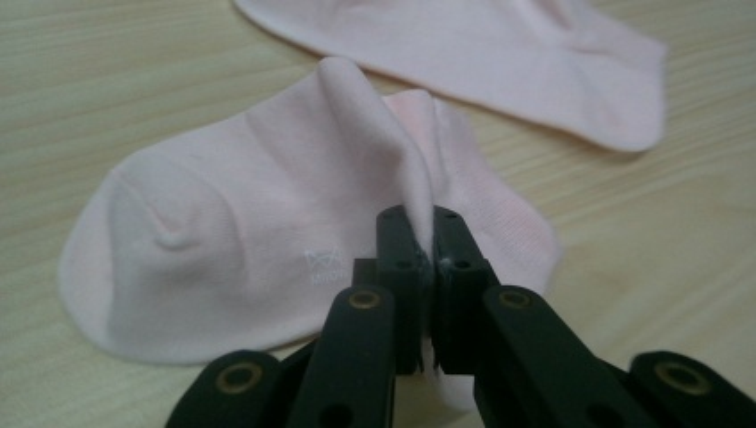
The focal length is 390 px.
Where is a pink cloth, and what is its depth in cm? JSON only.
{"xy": [223, 229], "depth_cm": 9.8}
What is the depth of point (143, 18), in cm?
14.8
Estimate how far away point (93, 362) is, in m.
0.104
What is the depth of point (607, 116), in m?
0.165
